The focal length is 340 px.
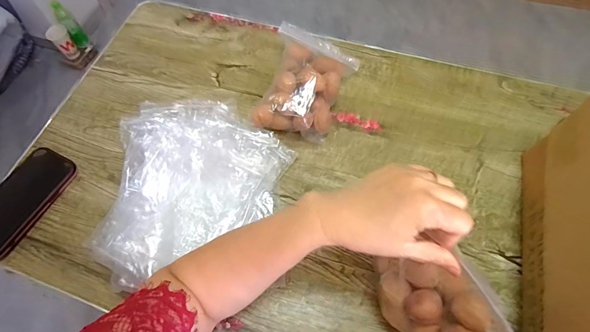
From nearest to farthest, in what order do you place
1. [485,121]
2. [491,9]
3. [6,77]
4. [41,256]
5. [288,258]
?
[288,258] → [41,256] → [485,121] → [6,77] → [491,9]

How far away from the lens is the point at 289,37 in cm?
54.5

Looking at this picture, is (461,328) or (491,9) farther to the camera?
(491,9)

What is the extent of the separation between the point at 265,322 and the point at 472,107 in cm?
44.6

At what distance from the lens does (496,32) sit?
1.493 m

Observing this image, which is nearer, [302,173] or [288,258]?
[288,258]

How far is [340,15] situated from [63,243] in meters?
1.442

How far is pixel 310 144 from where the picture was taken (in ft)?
1.743

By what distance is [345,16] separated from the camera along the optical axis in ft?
5.053

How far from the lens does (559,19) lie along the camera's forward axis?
1.573 meters

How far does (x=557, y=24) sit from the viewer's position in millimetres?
1571

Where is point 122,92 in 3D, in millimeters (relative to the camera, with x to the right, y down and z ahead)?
(-293, -124, 559)

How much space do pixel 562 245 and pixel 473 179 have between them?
15.3 centimetres

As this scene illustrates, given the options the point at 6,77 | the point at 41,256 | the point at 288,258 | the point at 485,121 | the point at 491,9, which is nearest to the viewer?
the point at 288,258

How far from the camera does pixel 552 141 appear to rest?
0.451 meters

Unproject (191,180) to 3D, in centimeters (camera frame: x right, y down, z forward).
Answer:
(-14.9, 2.0, 47.9)

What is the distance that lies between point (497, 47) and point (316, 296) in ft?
4.684

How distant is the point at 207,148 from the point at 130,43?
0.286m

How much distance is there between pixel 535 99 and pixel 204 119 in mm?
517

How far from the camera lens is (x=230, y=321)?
1.362ft

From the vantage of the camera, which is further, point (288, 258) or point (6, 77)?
point (6, 77)

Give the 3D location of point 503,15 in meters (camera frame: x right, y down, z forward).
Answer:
(0.880, -0.642, 1.536)

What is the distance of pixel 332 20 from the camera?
5.017 ft
